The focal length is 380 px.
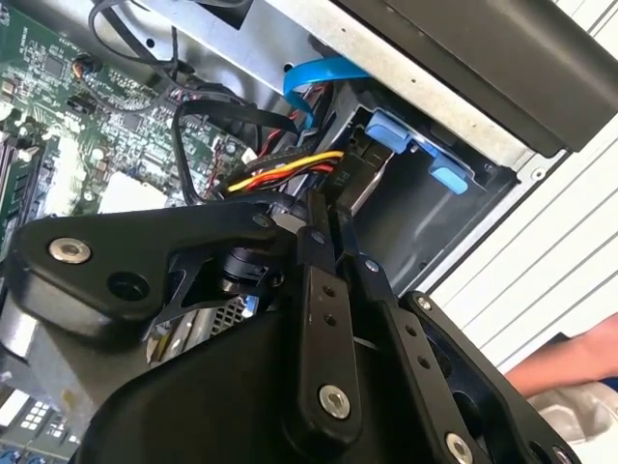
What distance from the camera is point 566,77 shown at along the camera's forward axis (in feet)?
0.41

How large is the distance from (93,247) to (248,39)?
146 millimetres

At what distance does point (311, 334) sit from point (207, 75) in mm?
247

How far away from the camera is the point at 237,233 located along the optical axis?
10.3 cm

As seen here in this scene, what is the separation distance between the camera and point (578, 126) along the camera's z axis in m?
0.13

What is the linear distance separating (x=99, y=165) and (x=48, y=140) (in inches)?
1.66

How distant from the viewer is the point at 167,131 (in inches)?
11.29

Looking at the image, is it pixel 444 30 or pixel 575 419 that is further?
pixel 575 419

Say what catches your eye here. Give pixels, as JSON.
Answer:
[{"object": "flat blue wire", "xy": [317, 72]}]

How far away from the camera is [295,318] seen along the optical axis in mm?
86

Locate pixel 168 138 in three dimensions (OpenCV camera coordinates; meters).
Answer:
(-0.106, -0.069, 0.289)

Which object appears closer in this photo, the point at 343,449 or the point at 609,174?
the point at 343,449

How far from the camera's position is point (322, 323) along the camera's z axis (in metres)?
0.08

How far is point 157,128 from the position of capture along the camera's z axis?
286 mm

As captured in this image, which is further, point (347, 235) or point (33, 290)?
point (347, 235)

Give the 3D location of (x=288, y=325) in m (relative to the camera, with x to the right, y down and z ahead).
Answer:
(-0.004, 0.022, 0.088)

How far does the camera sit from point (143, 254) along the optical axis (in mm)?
79

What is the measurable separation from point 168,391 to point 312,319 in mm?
33
